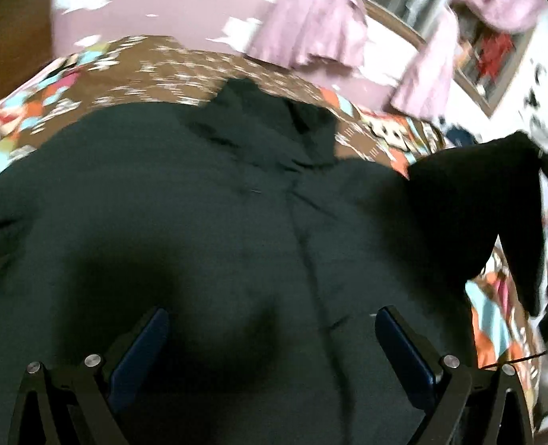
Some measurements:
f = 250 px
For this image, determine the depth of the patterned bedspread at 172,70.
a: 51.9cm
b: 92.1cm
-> a
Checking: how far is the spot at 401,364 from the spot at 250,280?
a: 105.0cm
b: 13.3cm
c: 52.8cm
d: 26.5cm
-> b
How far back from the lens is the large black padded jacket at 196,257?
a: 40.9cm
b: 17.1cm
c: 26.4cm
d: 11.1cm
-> b
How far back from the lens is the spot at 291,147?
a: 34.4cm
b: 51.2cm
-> a
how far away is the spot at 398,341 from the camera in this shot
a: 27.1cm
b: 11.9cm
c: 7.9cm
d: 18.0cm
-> c
